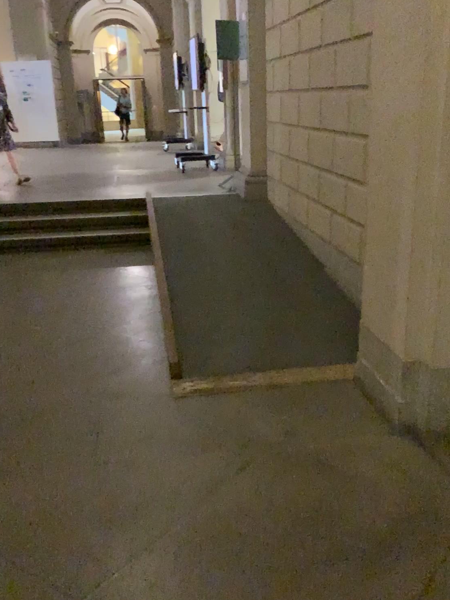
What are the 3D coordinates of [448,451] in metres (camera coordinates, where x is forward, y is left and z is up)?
(2.65, -0.93, -0.63)

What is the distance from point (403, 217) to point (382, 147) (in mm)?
318

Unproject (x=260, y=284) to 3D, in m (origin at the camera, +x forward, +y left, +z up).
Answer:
(4.69, -0.26, 0.11)

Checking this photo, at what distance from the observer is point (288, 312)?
13.9ft

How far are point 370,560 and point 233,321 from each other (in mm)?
2218

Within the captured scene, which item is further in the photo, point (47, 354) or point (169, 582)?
point (47, 354)

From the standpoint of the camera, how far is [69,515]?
2.34 metres

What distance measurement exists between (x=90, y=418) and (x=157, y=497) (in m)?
0.77

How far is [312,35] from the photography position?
4866mm

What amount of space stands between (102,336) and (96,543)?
208 cm

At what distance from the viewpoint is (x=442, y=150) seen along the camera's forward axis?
2.50 metres

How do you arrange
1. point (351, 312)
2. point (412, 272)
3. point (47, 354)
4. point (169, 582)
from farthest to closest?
point (351, 312)
point (47, 354)
point (412, 272)
point (169, 582)

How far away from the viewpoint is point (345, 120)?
4.33 m

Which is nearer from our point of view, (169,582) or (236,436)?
(169,582)

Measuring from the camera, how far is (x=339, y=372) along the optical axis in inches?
135

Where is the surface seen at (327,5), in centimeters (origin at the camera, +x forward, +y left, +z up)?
(447, -70, 200)

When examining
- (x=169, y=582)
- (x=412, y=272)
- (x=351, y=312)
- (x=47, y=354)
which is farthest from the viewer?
(x=351, y=312)

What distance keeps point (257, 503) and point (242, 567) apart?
0.35 meters

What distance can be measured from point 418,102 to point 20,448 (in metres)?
2.20

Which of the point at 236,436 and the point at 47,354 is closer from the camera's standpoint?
the point at 236,436

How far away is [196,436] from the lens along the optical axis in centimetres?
288

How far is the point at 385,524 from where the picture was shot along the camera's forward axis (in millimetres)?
2217

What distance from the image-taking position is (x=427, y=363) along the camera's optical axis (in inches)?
108
